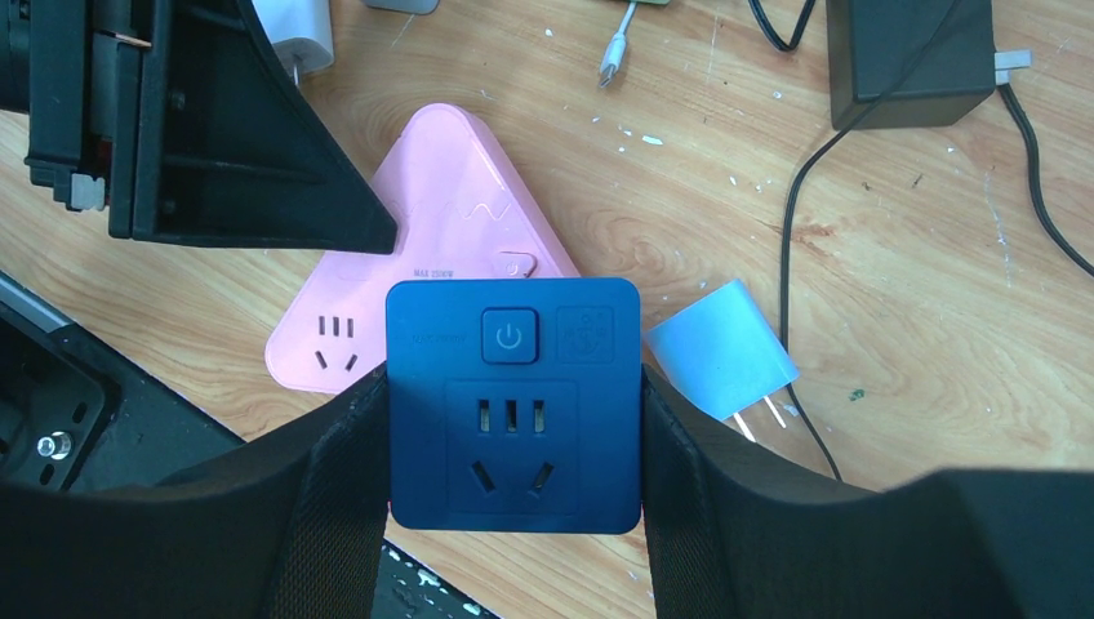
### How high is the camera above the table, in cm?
roughly 23.7 centimetres

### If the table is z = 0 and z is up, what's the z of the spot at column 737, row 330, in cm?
roughly 2.8 centimetres

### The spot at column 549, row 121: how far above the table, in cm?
roughly 0.0 centimetres

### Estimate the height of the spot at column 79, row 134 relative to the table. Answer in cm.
roughly 12.7 centimetres

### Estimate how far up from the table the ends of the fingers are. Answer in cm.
roughly 9.1 centimetres

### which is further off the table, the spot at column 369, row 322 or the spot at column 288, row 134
the spot at column 288, row 134

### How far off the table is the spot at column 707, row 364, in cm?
roughly 2.9 centimetres

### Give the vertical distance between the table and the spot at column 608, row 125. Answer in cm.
roughly 0.0 centimetres

